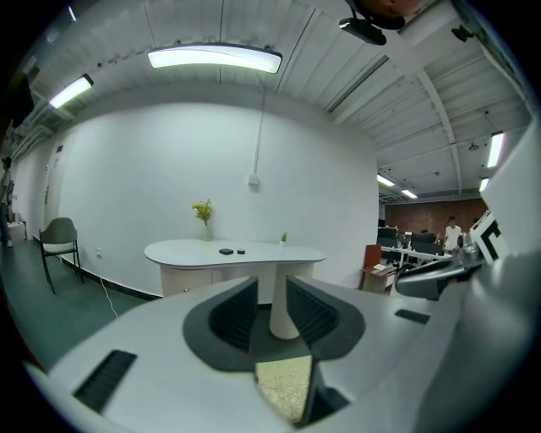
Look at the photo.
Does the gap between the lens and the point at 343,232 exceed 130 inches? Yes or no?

no

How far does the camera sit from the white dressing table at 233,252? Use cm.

About 76.0 centimeters.

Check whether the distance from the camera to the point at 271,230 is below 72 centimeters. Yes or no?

no

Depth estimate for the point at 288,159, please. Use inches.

Approximately 48.6 inches.

